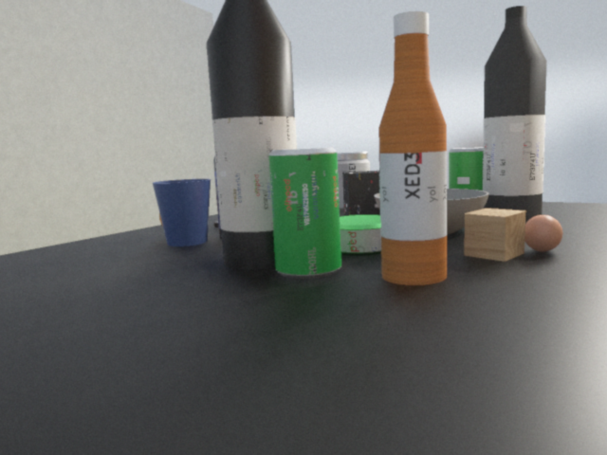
Which sits closer to the camera, the ball at <542, 233> or point <213, 230>, in this frame?
The ball at <542, 233>
How far is the bottle at <413, 163> from where the picture was taken, in cm?
Roughly 40.2 cm
Say whether the can at <305, 211> is located less than 20 cm from the camera that shot this. Return a boolean.
False
Pick the farther one: the cube at <494, 233> or point <420, 136>.
The cube at <494, 233>
